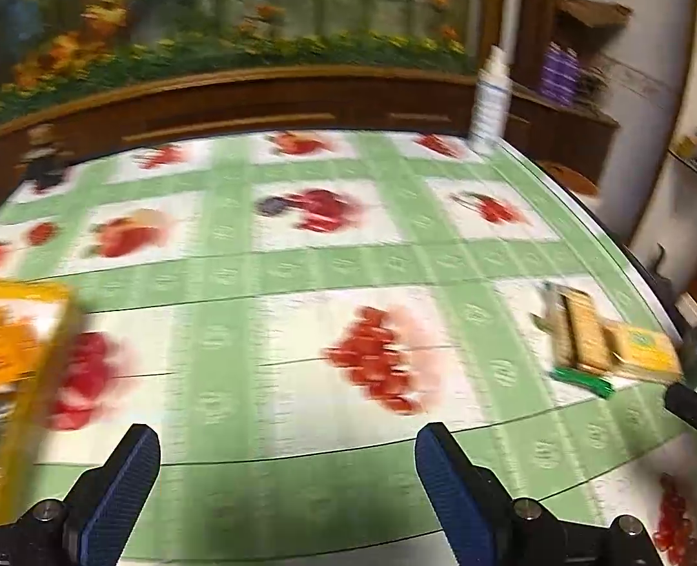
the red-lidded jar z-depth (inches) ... no red-lidded jar in this image
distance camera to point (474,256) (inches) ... 14.5
